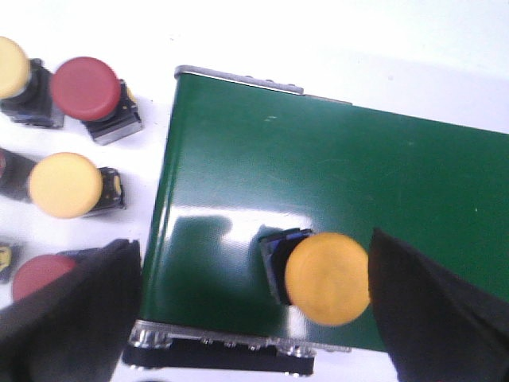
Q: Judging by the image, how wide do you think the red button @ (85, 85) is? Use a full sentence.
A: The width of the red button @ (85, 85) is 3.8 centimeters.
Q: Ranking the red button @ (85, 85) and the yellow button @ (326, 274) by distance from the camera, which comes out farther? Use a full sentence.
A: For the red button @ (85, 85) versus the yellow button @ (326, 274), the deeper object is the red button.
